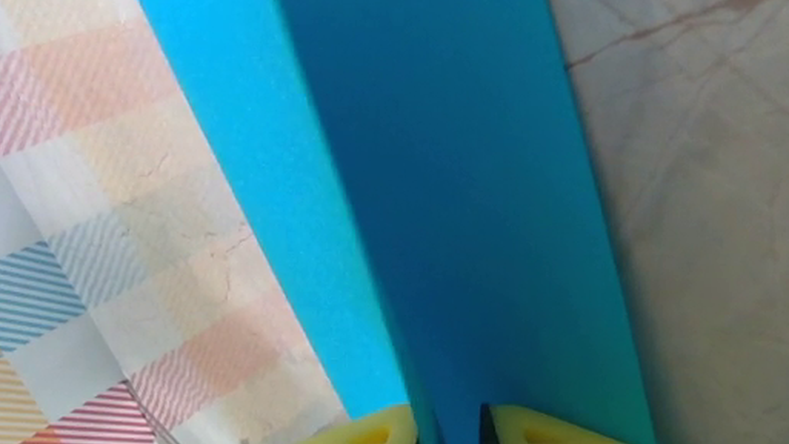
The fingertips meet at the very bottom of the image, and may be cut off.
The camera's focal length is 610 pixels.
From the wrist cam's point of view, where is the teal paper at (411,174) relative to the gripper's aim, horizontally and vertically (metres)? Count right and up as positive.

(-0.005, 0.046)

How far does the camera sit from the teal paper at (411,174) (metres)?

0.067

